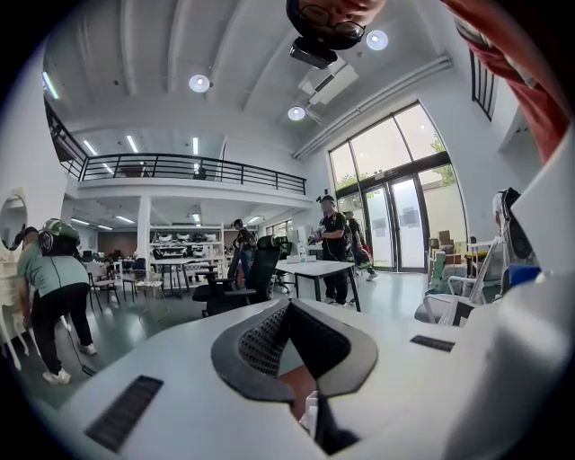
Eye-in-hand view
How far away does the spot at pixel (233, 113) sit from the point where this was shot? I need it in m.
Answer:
3.87m
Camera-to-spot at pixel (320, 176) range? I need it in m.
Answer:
5.09m
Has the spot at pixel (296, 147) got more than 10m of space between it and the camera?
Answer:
No
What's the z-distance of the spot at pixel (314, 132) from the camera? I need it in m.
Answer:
4.80m
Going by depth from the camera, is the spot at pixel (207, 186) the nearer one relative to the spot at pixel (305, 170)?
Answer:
Yes
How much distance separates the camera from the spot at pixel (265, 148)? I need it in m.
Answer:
4.79m
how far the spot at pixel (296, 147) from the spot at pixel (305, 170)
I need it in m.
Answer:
1.09m
